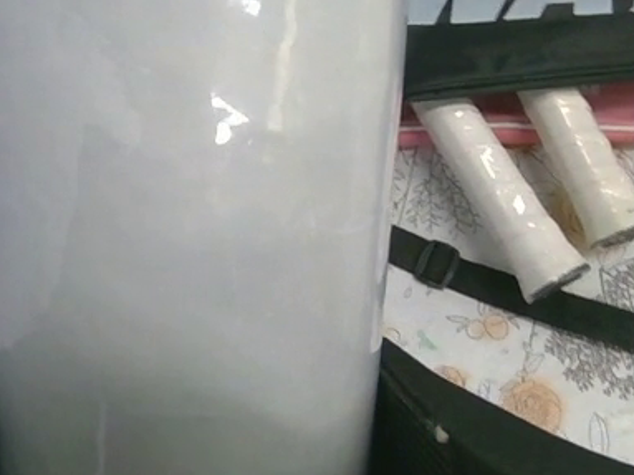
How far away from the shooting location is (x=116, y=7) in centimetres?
7.4

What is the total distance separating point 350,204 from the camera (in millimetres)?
92

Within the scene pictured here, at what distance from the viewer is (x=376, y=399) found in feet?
0.379

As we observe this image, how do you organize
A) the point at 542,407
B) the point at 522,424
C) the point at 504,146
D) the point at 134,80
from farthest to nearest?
the point at 504,146, the point at 542,407, the point at 522,424, the point at 134,80

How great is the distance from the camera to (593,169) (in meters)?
0.359

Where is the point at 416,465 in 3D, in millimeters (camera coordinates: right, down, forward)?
(13, 31, 99)

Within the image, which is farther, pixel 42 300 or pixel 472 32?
pixel 472 32

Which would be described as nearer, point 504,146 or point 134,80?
point 134,80

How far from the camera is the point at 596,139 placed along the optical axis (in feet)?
1.199

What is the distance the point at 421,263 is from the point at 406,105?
0.276ft

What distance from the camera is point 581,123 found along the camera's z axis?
0.368m

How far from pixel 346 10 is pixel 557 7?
33.2 centimetres

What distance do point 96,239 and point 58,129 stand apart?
1.3 centimetres

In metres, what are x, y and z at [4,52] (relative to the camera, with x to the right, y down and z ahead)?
(-0.036, -0.022, 0.078)

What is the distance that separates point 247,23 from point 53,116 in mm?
24

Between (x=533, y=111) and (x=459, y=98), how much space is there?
0.124 feet

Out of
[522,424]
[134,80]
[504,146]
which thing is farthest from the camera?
[504,146]

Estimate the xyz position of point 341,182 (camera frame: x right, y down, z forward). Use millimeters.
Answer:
(3, -7, 90)

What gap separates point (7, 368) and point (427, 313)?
11.84 inches

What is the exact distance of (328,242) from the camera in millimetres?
91

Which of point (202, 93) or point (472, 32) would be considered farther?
point (472, 32)

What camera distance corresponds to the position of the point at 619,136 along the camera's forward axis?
39.2cm

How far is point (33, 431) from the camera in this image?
0.090m
